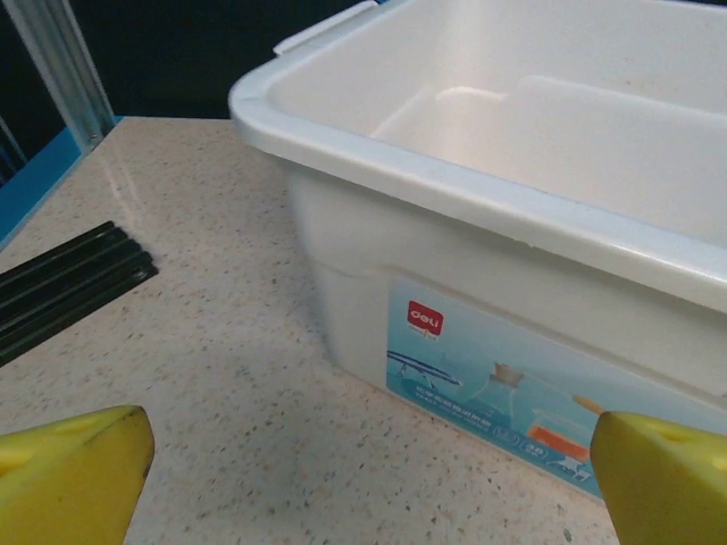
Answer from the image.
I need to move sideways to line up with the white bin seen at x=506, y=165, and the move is 10.2cm to the right.
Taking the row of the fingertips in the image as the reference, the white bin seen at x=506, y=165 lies above it.
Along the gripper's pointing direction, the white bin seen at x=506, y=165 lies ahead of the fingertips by 27.1cm.
